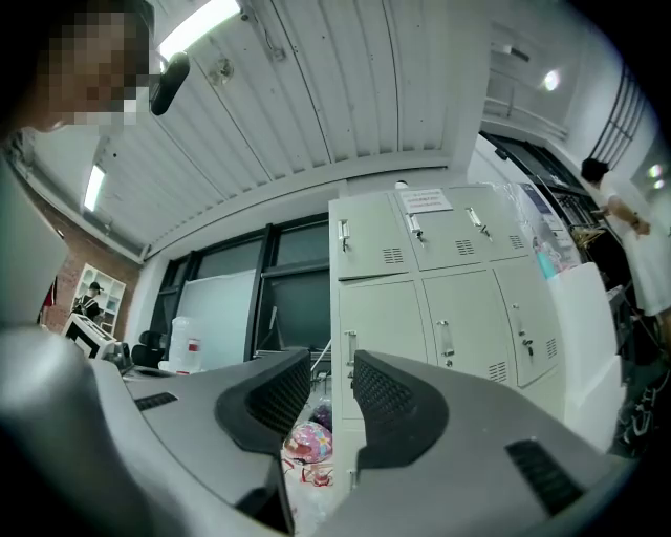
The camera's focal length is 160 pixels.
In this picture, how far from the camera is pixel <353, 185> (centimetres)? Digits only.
145.9
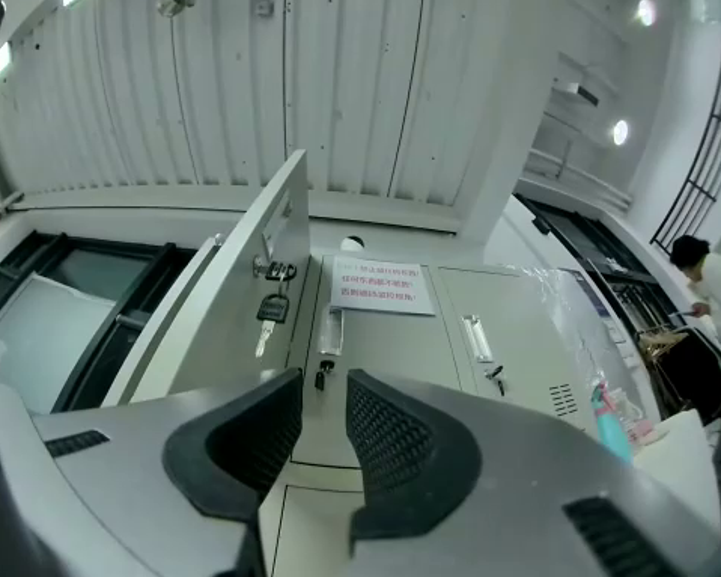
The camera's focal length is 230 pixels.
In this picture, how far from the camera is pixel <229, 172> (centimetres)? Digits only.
130.9
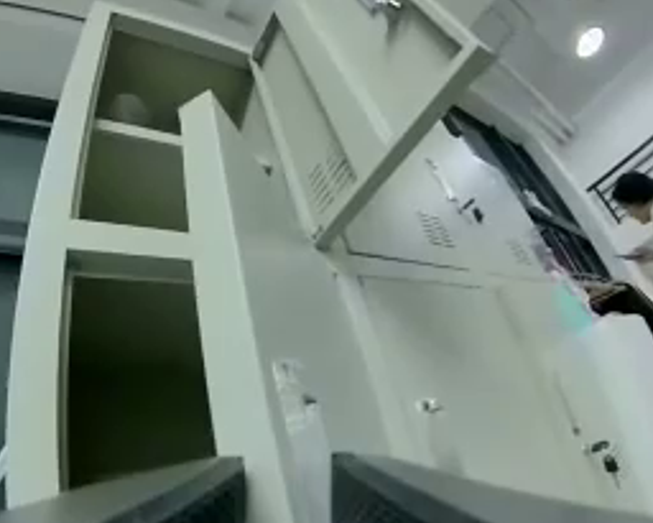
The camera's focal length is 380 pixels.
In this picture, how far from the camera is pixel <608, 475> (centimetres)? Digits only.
50.0
